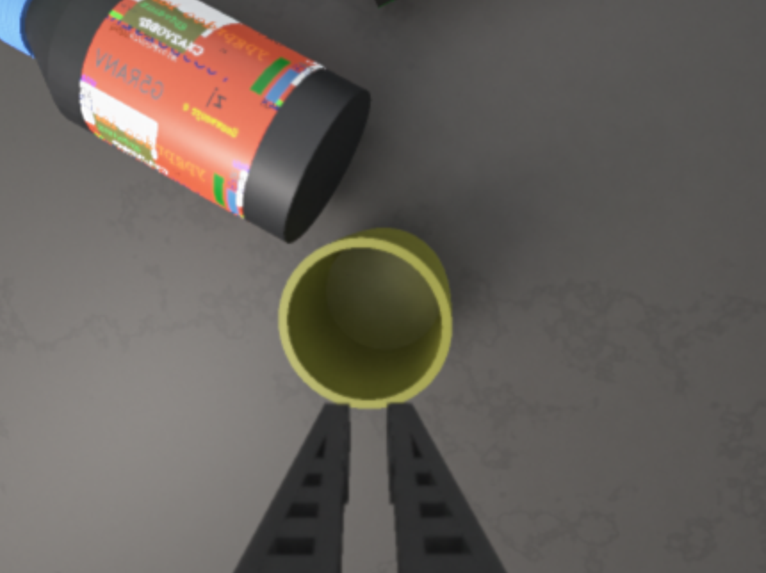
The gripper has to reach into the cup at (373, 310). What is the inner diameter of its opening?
47mm
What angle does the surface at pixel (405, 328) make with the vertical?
90°
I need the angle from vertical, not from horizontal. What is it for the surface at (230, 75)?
63°
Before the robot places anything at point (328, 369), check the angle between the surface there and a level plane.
89°
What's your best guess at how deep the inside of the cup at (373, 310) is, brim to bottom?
45mm
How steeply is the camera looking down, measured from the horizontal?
76°
